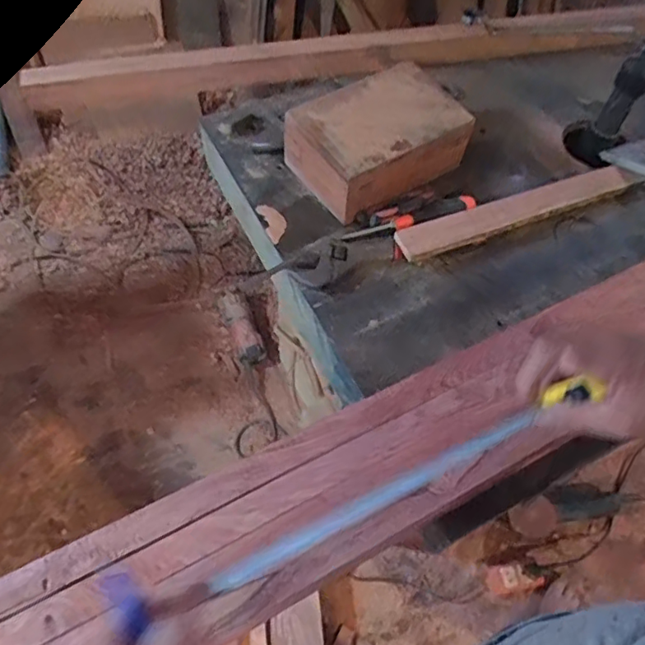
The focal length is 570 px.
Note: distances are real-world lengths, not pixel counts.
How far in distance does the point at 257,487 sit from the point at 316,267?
1.009 feet

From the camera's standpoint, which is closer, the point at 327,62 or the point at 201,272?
the point at 327,62

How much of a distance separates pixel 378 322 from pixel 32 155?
4.425ft

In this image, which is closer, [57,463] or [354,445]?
[354,445]

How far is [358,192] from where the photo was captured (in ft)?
2.34

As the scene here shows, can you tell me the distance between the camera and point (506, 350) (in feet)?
1.84

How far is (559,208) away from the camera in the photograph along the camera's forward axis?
76.0cm

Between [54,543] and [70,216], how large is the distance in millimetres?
886

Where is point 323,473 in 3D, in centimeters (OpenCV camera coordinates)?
(0.1, 13.0, 49.0)

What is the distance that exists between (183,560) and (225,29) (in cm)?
143.9

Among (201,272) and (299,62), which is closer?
(299,62)

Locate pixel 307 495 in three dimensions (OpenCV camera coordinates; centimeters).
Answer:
(-1.3, 14.7, 48.0)

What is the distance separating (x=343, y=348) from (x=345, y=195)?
0.636ft

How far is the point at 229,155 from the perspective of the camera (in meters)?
0.80

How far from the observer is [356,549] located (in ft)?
1.51

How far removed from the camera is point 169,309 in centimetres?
153.1

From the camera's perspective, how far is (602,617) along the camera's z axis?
15.31 inches

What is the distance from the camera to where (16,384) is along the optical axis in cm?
140.7

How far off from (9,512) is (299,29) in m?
1.47

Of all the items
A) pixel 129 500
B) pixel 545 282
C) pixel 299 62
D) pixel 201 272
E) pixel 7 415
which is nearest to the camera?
pixel 545 282

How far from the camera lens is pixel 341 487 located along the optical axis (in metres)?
0.48

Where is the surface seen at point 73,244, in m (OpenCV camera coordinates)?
(-0.706, -0.221, 1.610)

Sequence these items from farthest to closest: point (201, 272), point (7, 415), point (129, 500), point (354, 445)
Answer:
point (201, 272) > point (7, 415) > point (129, 500) > point (354, 445)
